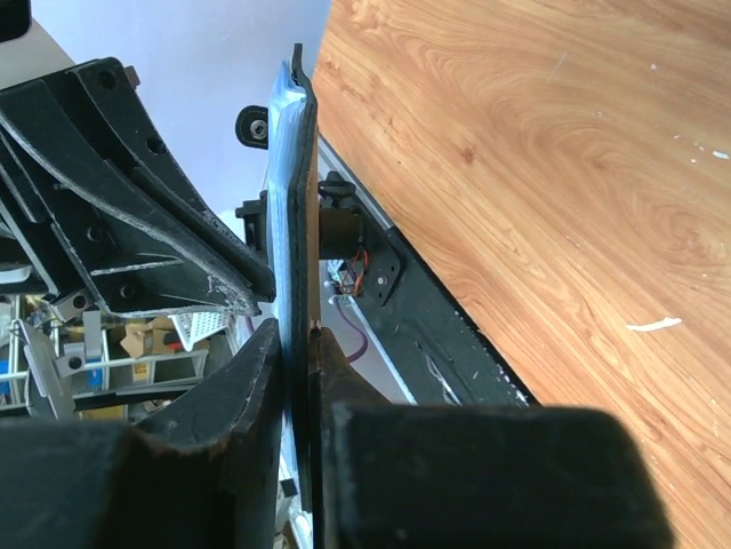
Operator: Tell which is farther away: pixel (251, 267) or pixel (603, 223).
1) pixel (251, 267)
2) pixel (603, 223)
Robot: 2
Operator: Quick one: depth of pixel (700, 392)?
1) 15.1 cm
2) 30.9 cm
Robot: 2
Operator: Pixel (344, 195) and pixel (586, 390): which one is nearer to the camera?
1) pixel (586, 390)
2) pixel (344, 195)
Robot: 1
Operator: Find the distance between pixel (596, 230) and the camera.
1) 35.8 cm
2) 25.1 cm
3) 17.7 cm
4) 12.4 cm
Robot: 1
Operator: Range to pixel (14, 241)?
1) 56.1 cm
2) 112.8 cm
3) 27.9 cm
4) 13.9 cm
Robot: 3
